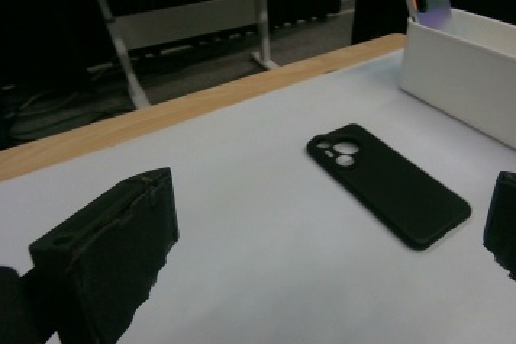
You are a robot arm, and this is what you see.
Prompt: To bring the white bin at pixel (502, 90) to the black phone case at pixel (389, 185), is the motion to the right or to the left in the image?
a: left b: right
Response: a

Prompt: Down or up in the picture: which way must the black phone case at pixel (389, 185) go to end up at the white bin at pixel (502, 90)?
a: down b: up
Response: b

